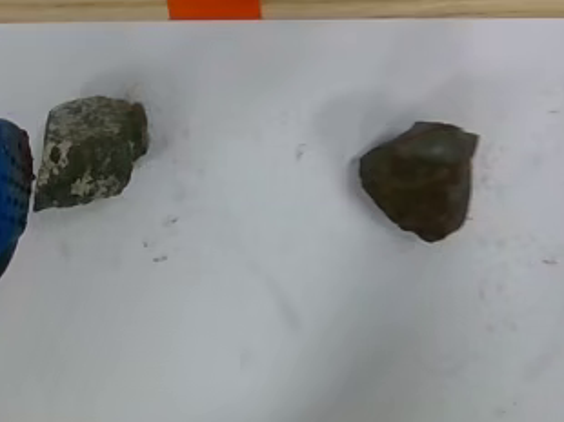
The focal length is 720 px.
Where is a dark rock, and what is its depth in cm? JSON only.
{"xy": [415, 175], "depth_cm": 14.9}
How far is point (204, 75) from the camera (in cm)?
15.9
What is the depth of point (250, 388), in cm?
18.1
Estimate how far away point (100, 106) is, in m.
0.152
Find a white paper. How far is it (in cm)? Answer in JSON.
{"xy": [233, 377], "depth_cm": 18.0}
